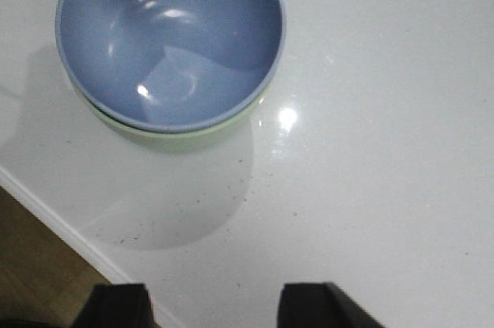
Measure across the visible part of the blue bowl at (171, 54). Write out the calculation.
Real size ≈ 12.9 cm
Edges: (61, 55), (277, 55)
Apparent size = 277 − 61 = 216 px
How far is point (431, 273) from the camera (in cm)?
29.8
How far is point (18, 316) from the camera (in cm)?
103.1
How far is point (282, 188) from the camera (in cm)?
32.2
